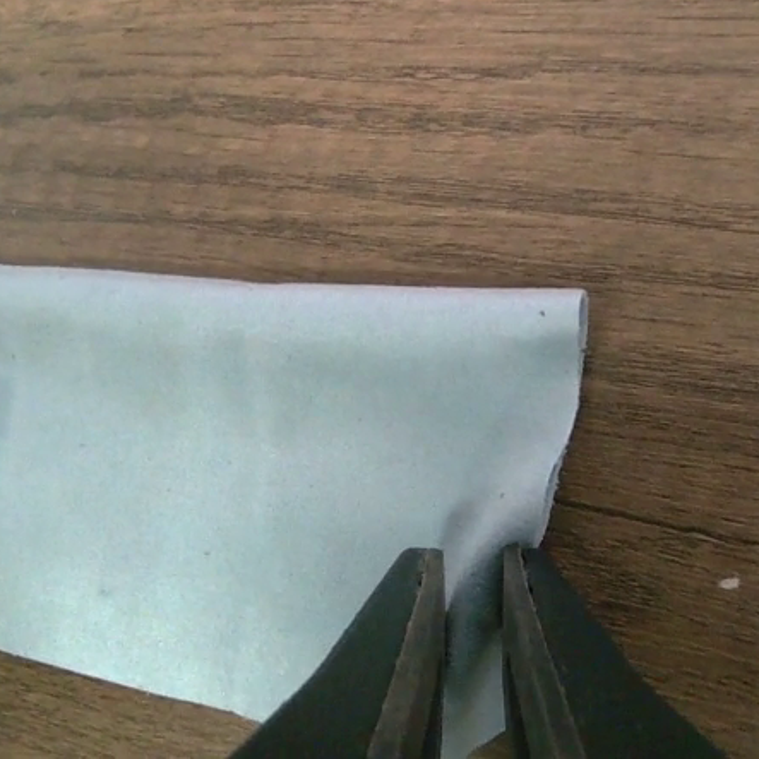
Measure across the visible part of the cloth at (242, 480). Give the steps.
True size ~ 7.0 cm
Opposite edges: (231, 711), (252, 283)
Size in the image = sqrt((252 - 231)**2 + (711 - 283)**2) = 429 px
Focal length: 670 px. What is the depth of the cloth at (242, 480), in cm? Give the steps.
Distance from the camera = focal length * true size / size in the image = 670 * 7.0 / 429 = 10.9 cm
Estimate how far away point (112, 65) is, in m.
0.138
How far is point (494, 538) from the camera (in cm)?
9.8
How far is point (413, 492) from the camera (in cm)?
10.4
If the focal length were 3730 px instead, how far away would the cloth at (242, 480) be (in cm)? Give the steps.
Distance from the camera = focal length * true size / size in the image = 3730 * 7.0 / 429 = 60.9 cm
